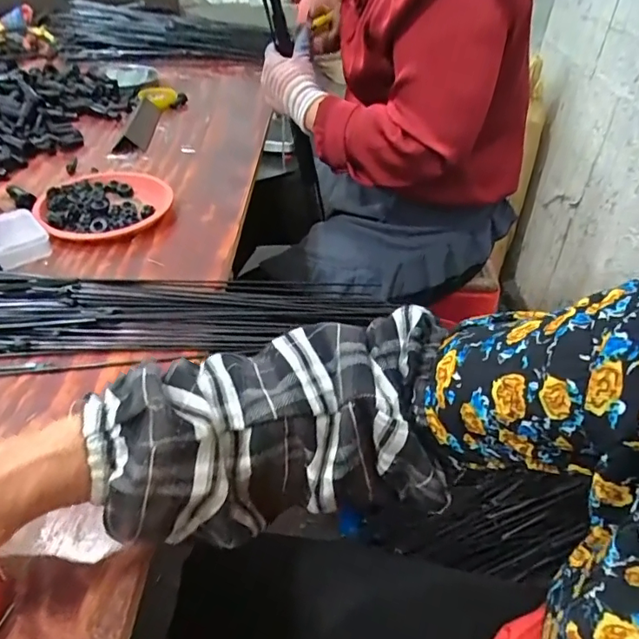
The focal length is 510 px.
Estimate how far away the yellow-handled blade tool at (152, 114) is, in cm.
83.0
